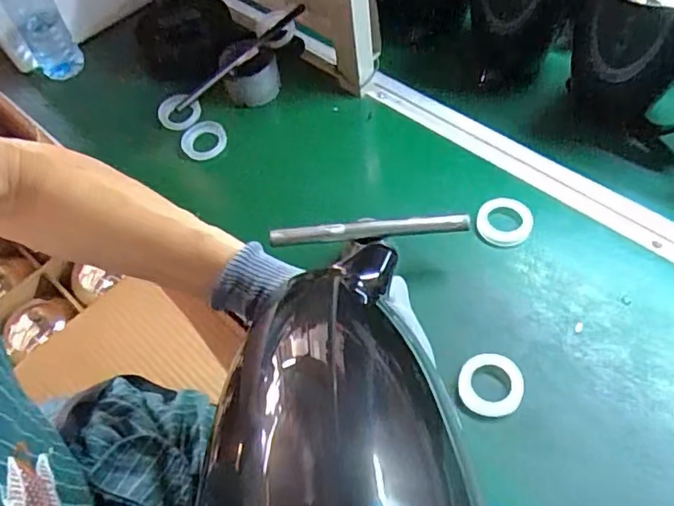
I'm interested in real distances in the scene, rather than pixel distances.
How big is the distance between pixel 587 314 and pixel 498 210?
147 millimetres

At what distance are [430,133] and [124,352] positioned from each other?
1.528 ft

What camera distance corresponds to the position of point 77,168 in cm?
39.3

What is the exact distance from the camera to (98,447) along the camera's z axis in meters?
0.41

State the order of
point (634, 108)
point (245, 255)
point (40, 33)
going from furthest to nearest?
1. point (40, 33)
2. point (634, 108)
3. point (245, 255)

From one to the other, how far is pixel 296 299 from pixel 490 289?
30.4cm

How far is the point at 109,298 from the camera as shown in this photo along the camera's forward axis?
0.71m

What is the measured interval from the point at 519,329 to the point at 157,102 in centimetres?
57.7

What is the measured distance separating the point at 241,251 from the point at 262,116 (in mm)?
443

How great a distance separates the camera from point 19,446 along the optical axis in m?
0.30

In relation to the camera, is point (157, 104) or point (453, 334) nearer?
point (453, 334)

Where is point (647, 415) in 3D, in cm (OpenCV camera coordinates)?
(27.8, 14.5, 50.7)

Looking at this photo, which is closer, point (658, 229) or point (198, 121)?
point (658, 229)

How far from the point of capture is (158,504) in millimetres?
384

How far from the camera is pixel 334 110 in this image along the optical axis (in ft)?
2.49

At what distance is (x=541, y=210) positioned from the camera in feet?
2.06

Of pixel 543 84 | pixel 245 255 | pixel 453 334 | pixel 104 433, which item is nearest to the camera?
pixel 245 255

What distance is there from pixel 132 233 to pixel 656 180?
22.90 inches

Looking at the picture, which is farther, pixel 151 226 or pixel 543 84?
pixel 543 84

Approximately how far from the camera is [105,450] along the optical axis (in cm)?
41.1

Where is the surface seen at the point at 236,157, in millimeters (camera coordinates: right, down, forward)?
(-136, -128, 761)

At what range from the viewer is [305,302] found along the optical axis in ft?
1.14

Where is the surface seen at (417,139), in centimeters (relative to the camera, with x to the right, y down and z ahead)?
(10.4, -14.5, 72.5)
